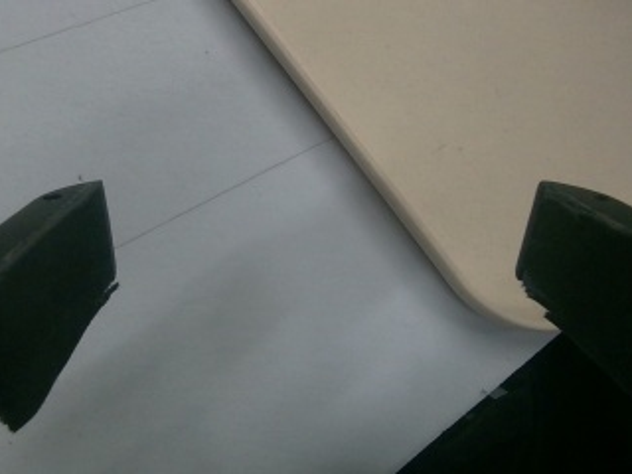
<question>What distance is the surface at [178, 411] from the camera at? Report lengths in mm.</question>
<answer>131 mm</answer>
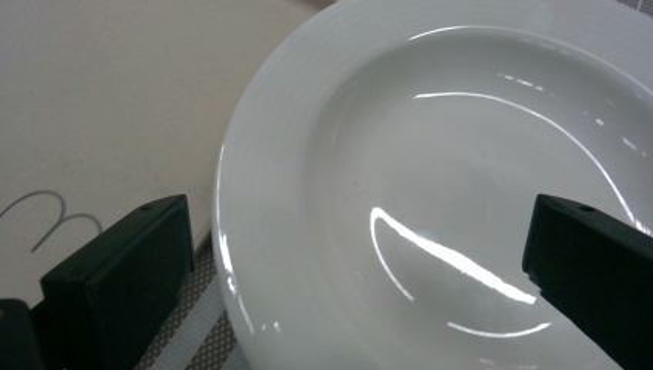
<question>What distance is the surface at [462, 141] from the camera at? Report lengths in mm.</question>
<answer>153 mm</answer>
